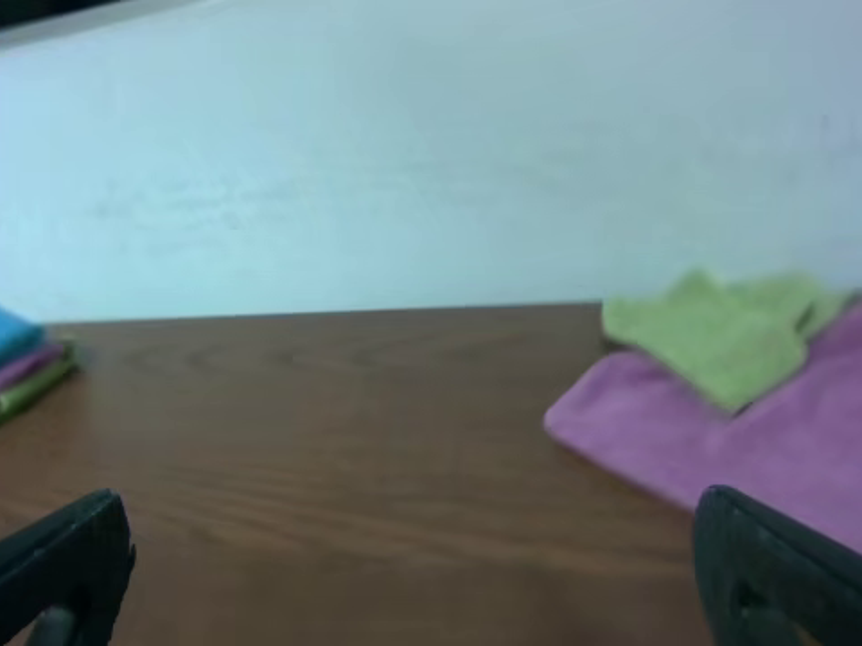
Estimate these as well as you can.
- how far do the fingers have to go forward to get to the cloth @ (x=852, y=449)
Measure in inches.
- Approx. 9.0 in.
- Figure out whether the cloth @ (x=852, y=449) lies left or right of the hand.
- I'd say right.
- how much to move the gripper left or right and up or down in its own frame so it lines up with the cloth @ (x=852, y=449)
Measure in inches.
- Move 11.1 in to the right and 6.1 in down.
